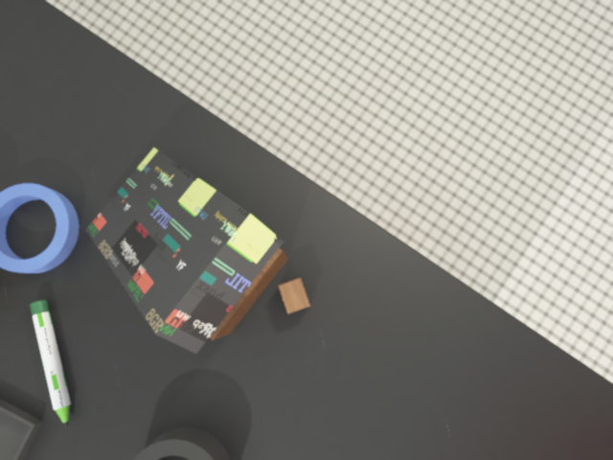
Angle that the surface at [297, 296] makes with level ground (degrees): 0
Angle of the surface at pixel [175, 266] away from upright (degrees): 48
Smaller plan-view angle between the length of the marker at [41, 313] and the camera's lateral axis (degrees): 73
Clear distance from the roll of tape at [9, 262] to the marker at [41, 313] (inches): 1.3
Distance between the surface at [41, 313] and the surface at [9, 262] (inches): 2.8
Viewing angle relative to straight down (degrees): 8
